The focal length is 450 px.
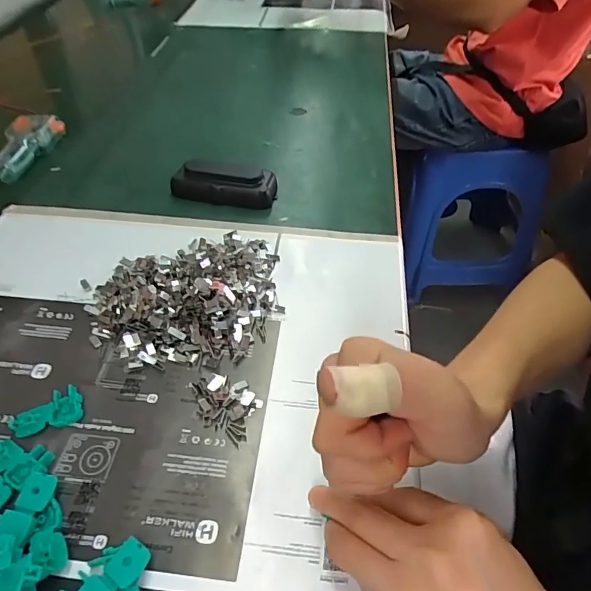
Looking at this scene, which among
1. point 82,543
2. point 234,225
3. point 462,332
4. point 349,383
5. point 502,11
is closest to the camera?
point 349,383

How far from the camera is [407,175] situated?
1.100 metres

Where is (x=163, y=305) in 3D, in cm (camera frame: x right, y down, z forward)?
(-10.4, 0.8, 35.4)

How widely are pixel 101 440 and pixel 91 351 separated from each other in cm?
7.5

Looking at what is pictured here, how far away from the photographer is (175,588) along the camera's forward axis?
239 mm

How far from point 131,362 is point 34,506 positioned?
4.25 inches

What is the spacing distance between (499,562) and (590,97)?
134.4 centimetres

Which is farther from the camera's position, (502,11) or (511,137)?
(511,137)

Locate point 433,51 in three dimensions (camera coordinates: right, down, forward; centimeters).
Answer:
(32.9, -58.4, 107.0)

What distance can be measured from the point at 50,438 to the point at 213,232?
0.227 metres

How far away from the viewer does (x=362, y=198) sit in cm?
48.0

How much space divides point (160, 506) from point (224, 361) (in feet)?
0.347

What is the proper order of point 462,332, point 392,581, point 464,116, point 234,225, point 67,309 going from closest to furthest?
1. point 392,581
2. point 67,309
3. point 234,225
4. point 464,116
5. point 462,332

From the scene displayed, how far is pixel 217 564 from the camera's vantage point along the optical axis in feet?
0.811

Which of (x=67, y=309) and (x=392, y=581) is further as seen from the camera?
(x=67, y=309)

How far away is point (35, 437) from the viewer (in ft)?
0.960

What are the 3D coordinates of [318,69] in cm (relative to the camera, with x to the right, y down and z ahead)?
(4.2, -41.7, 82.6)

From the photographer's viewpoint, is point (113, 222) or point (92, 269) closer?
point (92, 269)

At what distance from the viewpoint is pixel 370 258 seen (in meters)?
0.421

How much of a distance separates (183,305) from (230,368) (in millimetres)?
67

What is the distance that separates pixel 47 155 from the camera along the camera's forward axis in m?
0.579

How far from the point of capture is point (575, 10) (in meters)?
0.773

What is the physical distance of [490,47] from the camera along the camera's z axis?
33.92 inches
